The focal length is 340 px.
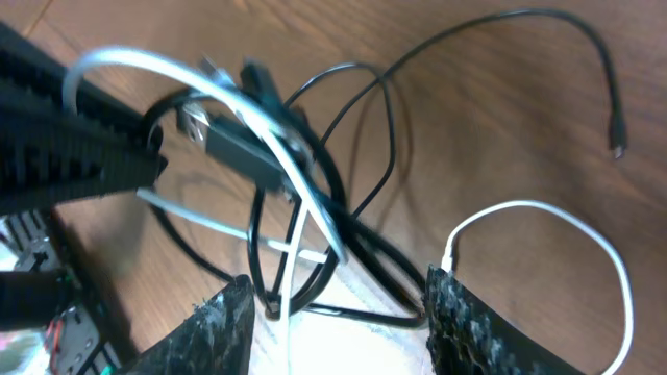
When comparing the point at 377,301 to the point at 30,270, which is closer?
the point at 377,301

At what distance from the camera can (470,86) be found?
283mm

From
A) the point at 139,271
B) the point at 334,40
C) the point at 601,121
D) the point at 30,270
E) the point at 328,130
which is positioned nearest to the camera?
the point at 601,121

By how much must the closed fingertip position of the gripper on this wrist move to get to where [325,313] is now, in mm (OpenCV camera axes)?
(-4, 73, 191)

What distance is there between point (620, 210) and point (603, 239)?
0.072 ft

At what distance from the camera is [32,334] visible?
37.2cm

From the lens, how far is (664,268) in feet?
0.68

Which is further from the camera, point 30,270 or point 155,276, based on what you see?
point 30,270

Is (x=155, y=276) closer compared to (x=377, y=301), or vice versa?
(x=377, y=301)

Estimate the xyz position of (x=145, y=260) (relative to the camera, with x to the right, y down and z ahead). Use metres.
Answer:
(-0.212, 0.086, 0.386)

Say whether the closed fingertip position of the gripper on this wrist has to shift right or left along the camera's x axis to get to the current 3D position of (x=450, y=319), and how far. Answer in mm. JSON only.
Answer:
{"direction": "right", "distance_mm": 26}

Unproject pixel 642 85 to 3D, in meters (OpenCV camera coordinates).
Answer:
(0.218, -0.070, 0.234)

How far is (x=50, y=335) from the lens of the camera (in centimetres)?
37.3

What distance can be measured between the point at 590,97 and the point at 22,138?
31.6cm

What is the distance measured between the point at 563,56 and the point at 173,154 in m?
0.41

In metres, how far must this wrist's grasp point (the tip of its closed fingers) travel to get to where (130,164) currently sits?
0.07

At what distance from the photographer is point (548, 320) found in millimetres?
223

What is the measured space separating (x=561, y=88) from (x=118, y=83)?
553 mm

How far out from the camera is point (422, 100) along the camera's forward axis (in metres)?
0.30

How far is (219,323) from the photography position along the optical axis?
6.8 cm

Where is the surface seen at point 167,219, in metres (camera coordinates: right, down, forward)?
(-0.185, 0.038, 0.383)

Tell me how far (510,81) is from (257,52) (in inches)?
10.66

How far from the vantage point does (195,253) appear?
35.5 centimetres

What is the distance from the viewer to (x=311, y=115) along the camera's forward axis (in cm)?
34.2

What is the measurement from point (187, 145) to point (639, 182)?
421mm

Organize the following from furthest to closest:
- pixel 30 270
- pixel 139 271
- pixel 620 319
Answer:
1. pixel 30 270
2. pixel 139 271
3. pixel 620 319

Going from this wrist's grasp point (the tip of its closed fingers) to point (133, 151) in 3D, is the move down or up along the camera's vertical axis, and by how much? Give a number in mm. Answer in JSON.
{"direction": "up", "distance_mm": 45}
